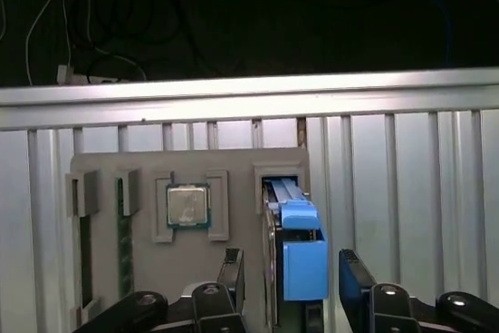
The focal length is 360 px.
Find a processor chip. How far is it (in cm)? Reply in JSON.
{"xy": [187, 205], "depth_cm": 29.4}
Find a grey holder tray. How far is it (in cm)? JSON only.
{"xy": [237, 162], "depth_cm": 30.7}
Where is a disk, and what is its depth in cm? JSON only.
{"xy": [303, 261], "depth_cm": 15.9}
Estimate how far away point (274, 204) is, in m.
0.187
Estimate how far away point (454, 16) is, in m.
1.143
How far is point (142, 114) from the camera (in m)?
0.313
